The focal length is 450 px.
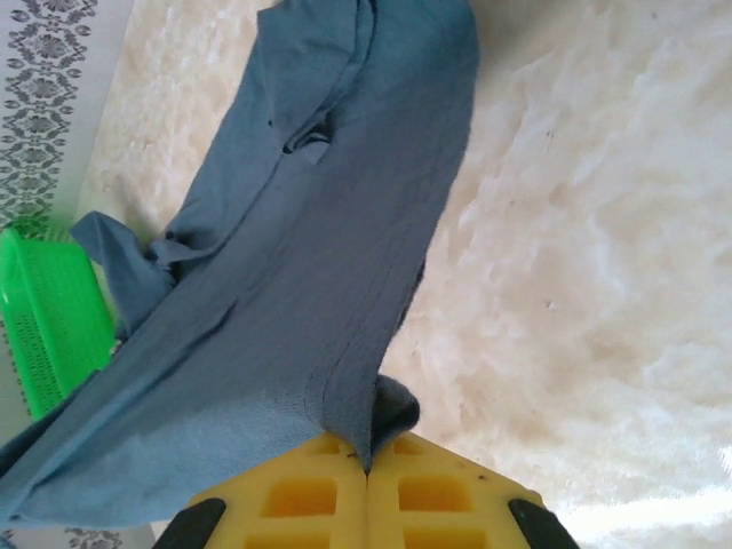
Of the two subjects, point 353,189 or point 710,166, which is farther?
point 353,189

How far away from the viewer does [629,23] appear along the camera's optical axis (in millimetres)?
196

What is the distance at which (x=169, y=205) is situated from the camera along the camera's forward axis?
512 mm

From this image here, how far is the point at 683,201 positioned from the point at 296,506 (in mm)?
205

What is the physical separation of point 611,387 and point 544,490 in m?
0.079

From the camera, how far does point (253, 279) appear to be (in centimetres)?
35.6

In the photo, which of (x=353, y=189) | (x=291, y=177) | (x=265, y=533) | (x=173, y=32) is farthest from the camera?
(x=173, y=32)

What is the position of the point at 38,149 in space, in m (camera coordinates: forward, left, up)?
(0.599, 0.442, 0.175)

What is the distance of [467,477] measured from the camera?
0.228 feet

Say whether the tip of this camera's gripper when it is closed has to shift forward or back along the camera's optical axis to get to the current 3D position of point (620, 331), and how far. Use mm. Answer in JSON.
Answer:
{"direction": "forward", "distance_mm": 127}

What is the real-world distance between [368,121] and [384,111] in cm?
1.4

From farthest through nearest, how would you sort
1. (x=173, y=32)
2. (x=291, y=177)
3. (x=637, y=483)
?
(x=173, y=32) → (x=291, y=177) → (x=637, y=483)

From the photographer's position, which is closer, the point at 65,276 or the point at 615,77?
the point at 615,77

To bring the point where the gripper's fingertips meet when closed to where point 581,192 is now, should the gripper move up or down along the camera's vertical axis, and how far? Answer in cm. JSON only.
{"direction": "up", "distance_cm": 7.8}

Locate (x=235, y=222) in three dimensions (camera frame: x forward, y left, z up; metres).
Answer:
(0.395, 0.115, 0.050)

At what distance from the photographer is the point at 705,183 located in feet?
0.617

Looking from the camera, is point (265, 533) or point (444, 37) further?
point (444, 37)

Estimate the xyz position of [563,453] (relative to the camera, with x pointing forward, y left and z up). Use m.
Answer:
(0.250, -0.110, -0.098)

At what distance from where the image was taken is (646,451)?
221mm

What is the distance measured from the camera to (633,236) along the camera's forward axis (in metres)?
0.209

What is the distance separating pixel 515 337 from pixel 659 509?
10.7cm

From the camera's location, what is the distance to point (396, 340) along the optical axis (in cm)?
31.7

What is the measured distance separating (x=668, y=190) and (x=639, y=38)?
0.068 m

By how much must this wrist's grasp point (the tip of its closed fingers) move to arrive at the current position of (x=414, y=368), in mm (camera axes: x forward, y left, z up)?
(219, -33, -27)

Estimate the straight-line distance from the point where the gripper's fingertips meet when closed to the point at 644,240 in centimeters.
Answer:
17.9

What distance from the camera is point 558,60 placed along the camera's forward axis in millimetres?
217

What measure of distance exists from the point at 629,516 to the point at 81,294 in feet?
2.441
